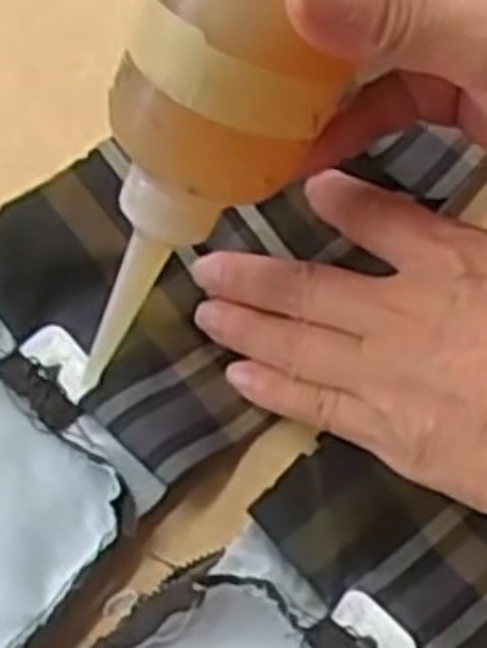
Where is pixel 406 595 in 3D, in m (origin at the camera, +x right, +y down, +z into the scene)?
(0.051, 0.085, 0.334)

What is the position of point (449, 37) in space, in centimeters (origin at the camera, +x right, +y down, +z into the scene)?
(5.3, -7.3, 27.4)

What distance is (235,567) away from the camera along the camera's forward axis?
34.4 centimetres

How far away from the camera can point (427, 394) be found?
0.307 meters

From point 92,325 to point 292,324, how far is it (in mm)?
72

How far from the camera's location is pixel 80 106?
16.65 inches

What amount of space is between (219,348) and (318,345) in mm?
50

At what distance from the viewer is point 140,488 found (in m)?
0.360

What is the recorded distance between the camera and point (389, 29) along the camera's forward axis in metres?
0.271

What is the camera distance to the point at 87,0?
17.40 inches

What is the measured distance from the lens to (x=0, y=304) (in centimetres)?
38.1

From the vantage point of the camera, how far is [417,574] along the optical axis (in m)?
0.340

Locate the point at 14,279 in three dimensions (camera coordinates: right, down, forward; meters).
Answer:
(-0.077, -0.015, 0.380)

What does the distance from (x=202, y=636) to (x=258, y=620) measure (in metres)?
0.018

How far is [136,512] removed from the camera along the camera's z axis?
1.175 feet

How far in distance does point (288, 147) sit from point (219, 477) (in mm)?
125
